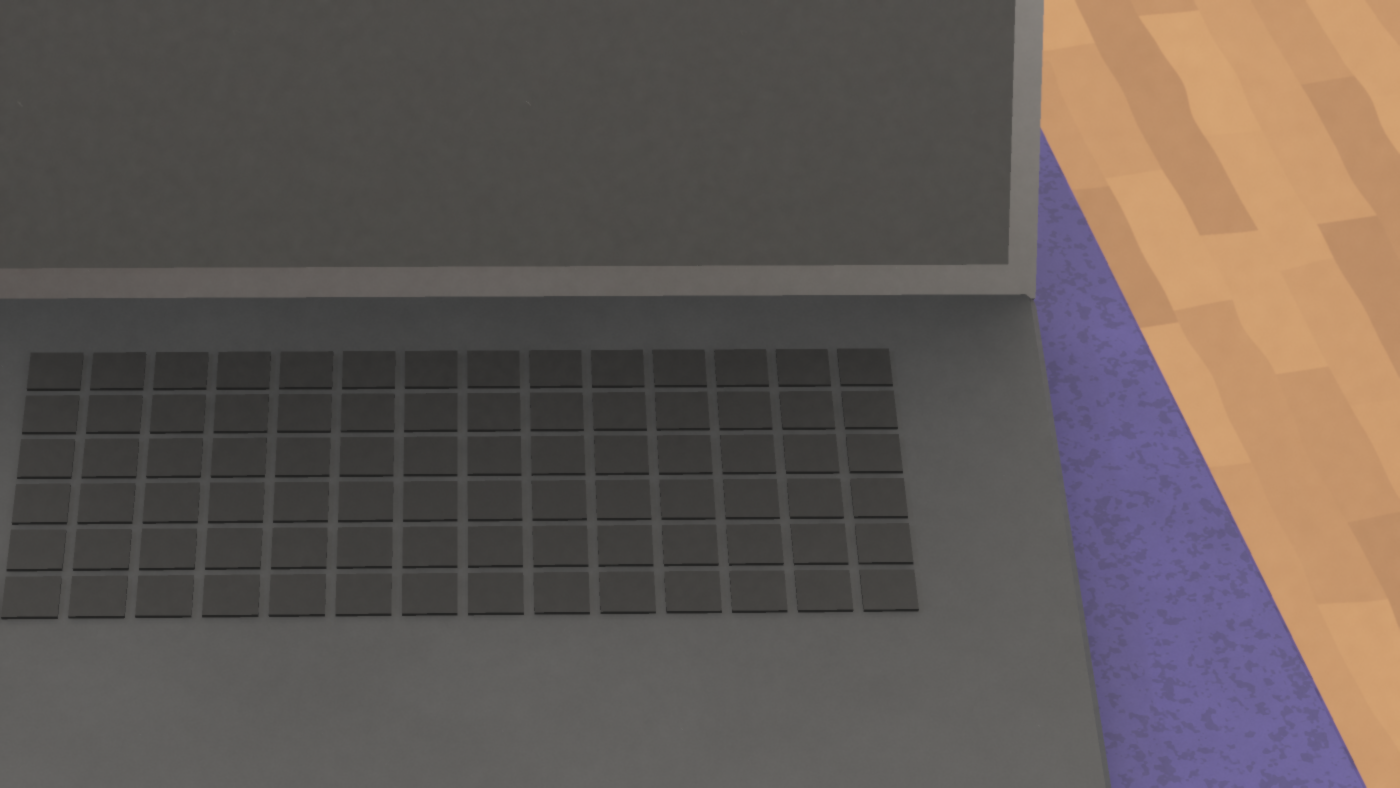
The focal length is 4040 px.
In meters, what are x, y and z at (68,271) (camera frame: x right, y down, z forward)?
(-0.196, -0.038, 1.250)

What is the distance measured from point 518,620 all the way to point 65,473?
0.146 meters

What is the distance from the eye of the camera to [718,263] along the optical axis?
4.134 ft

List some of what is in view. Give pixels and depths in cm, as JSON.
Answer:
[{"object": "laptop", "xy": [530, 398], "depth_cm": 122.5}]

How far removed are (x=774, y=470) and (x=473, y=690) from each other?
12.5 cm

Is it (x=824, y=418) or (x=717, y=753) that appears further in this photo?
(x=824, y=418)

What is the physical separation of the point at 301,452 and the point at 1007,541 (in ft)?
0.694

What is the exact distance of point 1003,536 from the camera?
1.190 meters

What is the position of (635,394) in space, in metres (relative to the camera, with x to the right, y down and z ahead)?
(-0.020, 0.000, 1.227)

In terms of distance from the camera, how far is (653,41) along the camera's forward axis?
4.075 ft

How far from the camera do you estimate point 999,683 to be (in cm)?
114.7

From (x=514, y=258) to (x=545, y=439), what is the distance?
0.072m

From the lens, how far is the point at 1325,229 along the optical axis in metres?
2.674

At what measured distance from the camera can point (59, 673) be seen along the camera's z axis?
1.138 metres

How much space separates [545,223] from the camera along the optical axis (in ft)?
4.114

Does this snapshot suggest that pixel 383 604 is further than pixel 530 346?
No

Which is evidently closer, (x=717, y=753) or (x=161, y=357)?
(x=717, y=753)

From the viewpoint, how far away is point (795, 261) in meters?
1.261
